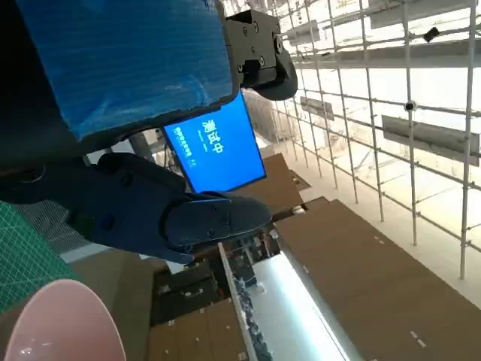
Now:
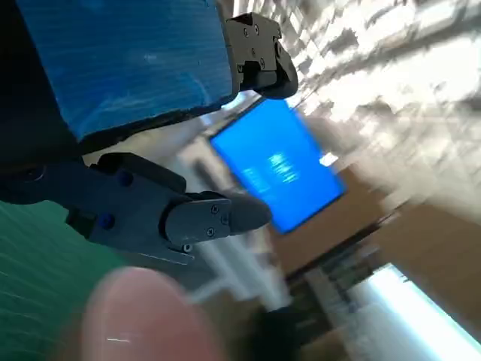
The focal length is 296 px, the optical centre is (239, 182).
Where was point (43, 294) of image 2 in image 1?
out of view
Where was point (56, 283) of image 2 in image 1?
out of view
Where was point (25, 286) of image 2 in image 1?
out of view
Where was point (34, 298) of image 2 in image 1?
out of view
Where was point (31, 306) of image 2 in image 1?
out of view
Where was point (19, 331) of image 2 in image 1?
out of view
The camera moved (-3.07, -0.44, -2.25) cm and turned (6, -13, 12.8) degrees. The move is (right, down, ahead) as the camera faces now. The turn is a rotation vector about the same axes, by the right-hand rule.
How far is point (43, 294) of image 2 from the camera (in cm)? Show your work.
Same point in image 1: out of view, so can't triangulate
Depth by eye ≈ 29.4 cm
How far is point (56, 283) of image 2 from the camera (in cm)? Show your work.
Same point in image 1: out of view, so can't triangulate
Depth by eye ≈ 31.7 cm
